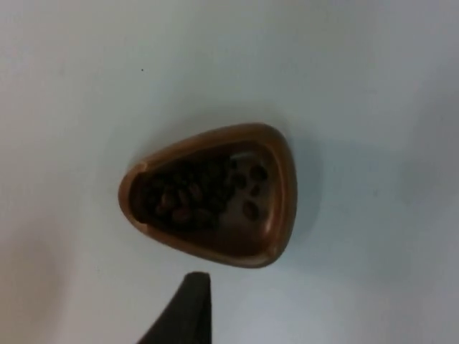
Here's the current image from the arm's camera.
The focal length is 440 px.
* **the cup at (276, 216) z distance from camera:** 0.23 m
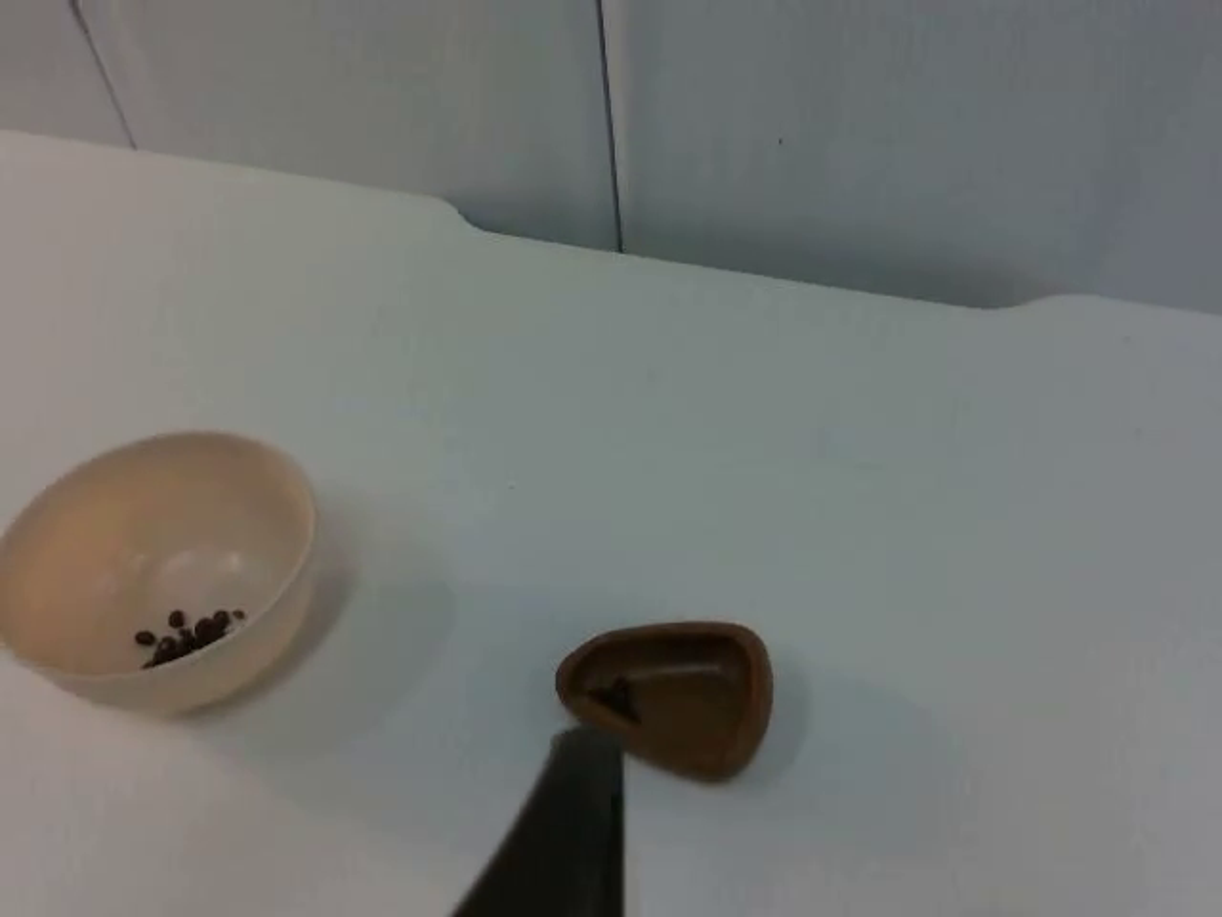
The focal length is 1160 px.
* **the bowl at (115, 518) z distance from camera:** 0.57 m
